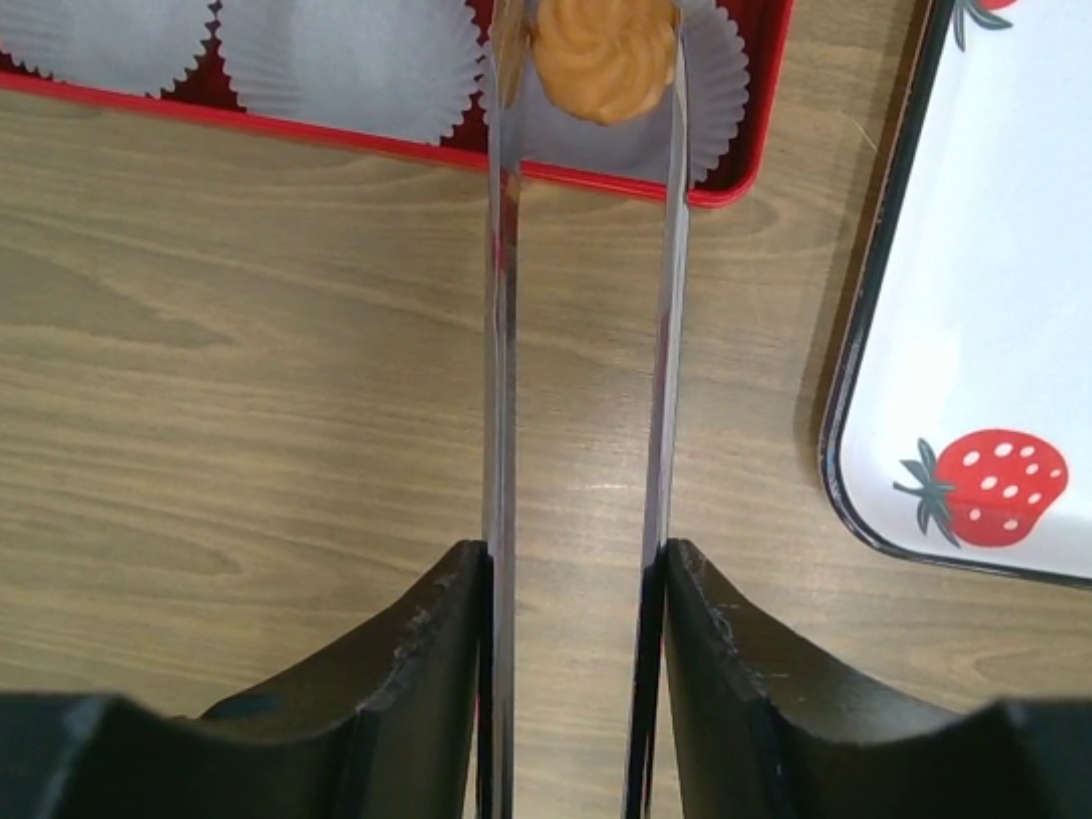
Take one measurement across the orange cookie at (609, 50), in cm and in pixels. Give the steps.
Real span ≈ 3.9 cm
Endpoints: (534, 50), (675, 50)
Apparent span = 675 - 534 = 141 px
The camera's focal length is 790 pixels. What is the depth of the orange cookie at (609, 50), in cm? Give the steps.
Distance = focal length * real span / apparent span = 790 * 3.9 / 141 = 21.9 cm
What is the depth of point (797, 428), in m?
0.298
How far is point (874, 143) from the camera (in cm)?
26.8
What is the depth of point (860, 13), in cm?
25.6
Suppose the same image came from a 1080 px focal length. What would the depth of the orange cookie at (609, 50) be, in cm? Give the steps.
Distance = focal length * real span / apparent span = 1080 * 3.9 / 141 = 29.9 cm
